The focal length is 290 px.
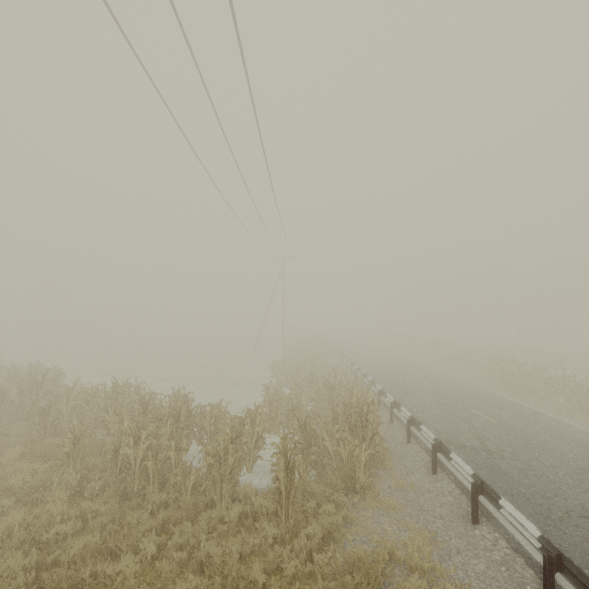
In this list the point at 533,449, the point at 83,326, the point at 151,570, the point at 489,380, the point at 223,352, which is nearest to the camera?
the point at 151,570

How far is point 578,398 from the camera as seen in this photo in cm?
1521

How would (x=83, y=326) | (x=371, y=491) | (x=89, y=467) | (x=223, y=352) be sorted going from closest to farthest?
(x=371, y=491) → (x=89, y=467) → (x=223, y=352) → (x=83, y=326)

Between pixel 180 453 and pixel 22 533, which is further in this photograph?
pixel 180 453

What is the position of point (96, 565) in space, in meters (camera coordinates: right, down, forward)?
(-3.24, 4.42, 4.80)

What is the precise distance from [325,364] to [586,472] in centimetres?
1469

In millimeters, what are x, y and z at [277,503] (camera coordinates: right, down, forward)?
(-378, 4646, 6535)

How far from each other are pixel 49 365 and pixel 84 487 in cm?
2473

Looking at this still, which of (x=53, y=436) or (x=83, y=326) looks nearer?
(x=53, y=436)

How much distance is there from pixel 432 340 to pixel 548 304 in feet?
91.5

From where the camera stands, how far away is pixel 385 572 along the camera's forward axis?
16.1ft

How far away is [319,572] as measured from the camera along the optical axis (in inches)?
208

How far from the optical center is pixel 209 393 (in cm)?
1934

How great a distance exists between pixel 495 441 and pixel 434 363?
67.0 ft

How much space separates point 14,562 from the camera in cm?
492

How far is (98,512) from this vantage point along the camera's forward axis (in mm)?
6934

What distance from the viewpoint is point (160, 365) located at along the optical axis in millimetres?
28250

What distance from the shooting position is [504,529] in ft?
20.5
